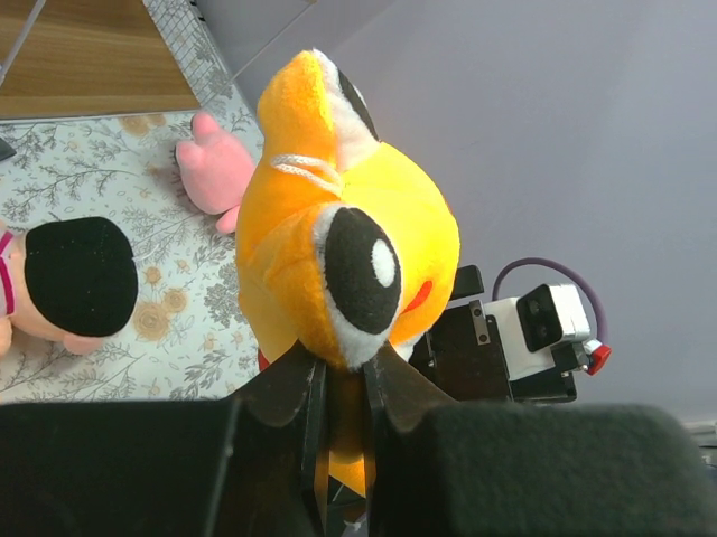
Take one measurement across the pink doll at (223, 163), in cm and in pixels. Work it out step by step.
Physical size ≈ 9.6 cm
Endpoints: (188, 195), (243, 147)
Size in the image = √((243 − 188)² + (195 − 147)²) = 73 px
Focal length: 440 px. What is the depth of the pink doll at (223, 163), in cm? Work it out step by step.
Distance from the camera = focal length × physical size / size in the image = 440 × 9.6 / 73 = 57.9 cm
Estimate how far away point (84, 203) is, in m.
0.475
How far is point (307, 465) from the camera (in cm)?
7.2
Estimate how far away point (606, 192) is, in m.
0.621
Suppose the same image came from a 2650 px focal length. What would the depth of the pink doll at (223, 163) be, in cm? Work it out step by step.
Distance from the camera = focal length × physical size / size in the image = 2650 × 9.6 / 73 = 348.5 cm
